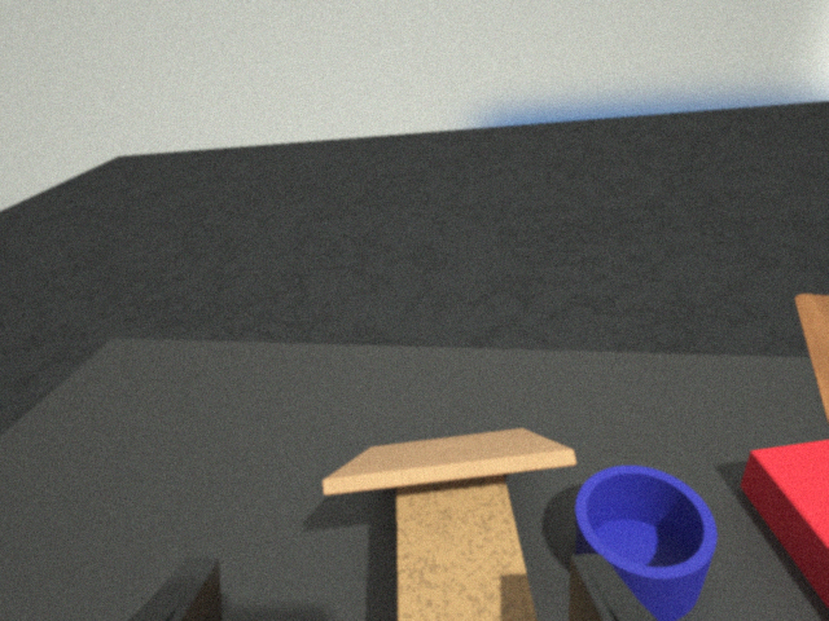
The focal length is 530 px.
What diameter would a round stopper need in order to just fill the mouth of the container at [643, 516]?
0.04 m

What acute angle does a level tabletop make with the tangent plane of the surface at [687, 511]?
89°

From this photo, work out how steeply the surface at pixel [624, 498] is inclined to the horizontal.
88°

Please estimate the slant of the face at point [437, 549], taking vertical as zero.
90°

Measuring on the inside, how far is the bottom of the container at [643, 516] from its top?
0.03 m

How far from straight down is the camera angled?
58°

